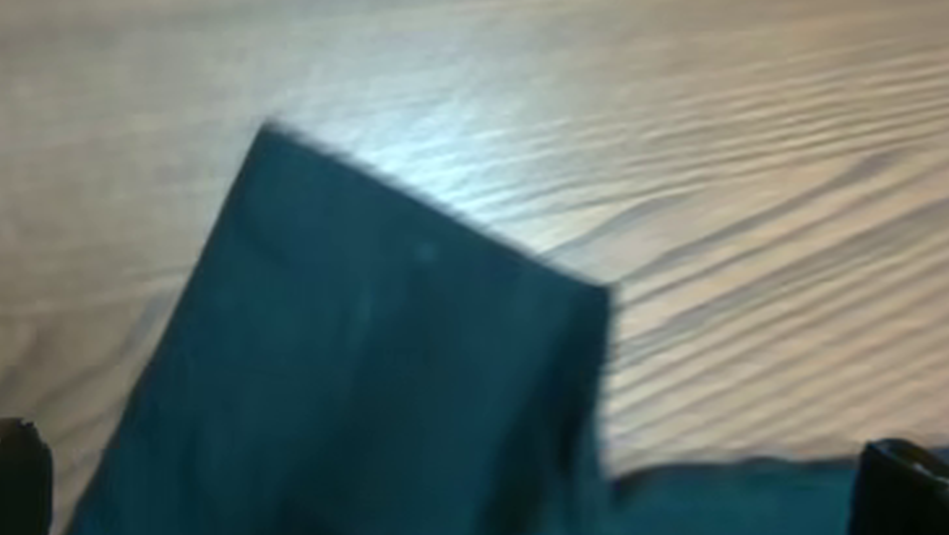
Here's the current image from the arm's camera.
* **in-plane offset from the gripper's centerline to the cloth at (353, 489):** Left by 30 millimeters, down by 125 millimeters.
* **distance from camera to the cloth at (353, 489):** 253 millimeters.
